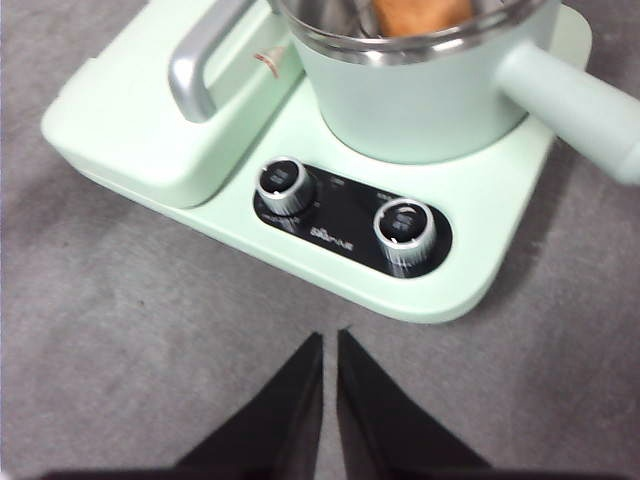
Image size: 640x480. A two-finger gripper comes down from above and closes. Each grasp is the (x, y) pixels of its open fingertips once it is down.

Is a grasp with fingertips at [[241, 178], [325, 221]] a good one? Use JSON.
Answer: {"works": true}

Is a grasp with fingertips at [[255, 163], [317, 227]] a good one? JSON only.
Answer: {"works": true}

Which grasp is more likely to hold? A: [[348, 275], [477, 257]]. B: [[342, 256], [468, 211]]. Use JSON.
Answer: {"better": "B", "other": "slips"}

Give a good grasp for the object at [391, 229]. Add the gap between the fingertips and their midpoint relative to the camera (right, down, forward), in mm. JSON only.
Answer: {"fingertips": [[359, 243], [452, 227]], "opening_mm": 53, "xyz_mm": [45, -2, 260]}

